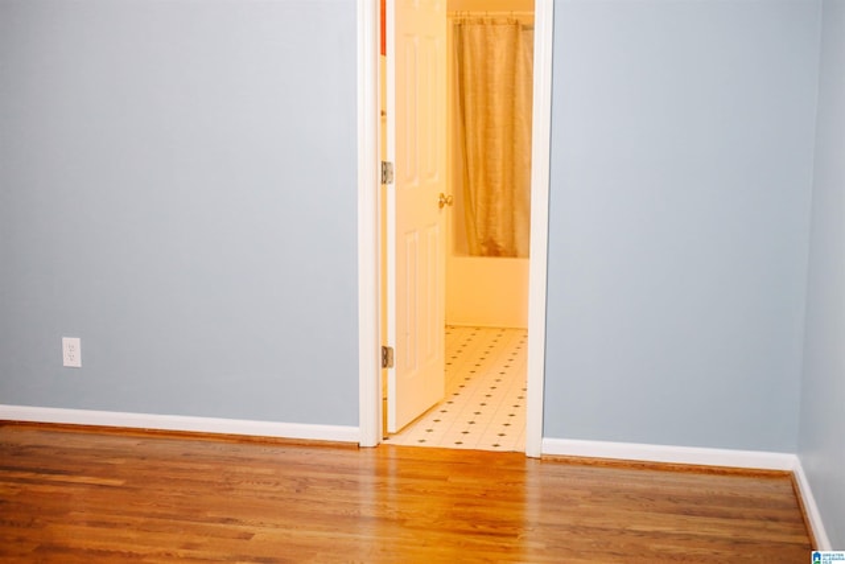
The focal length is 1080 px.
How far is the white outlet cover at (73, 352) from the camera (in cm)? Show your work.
Endpoints: (71, 336), (72, 367)
Real span ≈ 12.7 cm
Span in pixels = √((72 − 71)² + (367 − 336)²) = 31 px
Distance = focal length × real span ÷ span in pixels = 1080 × 12.7 ÷ 31 = 442.5 cm
